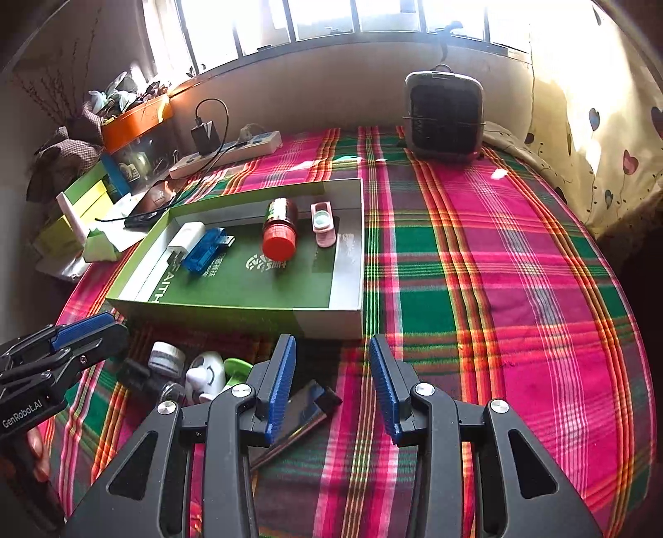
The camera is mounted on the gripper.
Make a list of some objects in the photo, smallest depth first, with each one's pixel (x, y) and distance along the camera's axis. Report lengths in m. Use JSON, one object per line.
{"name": "green plastic object", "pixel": [237, 371], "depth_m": 0.130}
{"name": "white toy figure", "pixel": [205, 379], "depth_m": 0.131}
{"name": "green cardboard box", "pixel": [318, 293], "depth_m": 0.190}
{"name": "blue USB drive", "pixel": [214, 240], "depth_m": 0.234}
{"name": "white plastic adapter", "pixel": [190, 234], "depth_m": 0.241}
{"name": "white power strip", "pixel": [266, 143], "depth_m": 0.408}
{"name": "black power adapter", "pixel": [205, 136], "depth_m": 0.414}

